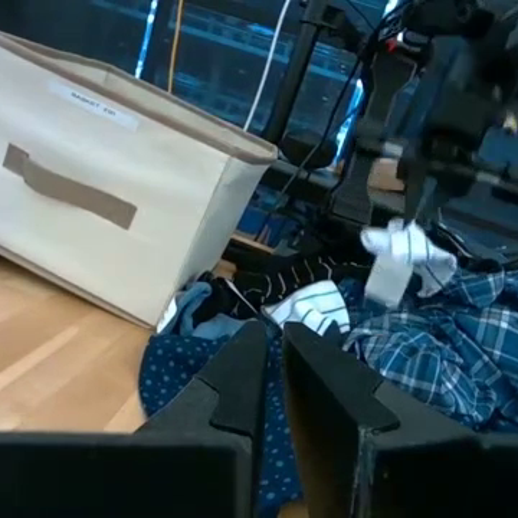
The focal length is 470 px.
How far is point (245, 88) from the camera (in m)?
3.26
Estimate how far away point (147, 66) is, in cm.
330.6
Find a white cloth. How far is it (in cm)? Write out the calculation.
Location: (399, 242)
Opposite edges: (383, 229), (445, 283)
Size in pixels = √((445 - 383)² + (283 - 229)²) = 82 px
Actual size ≈ 8.0 cm
Depth = focal length × actual size / size in pixels = 470 × 8.0 / 82 = 45.9 cm
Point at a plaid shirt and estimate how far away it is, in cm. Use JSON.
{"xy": [501, 350], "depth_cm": 41.7}
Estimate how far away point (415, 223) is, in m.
0.46
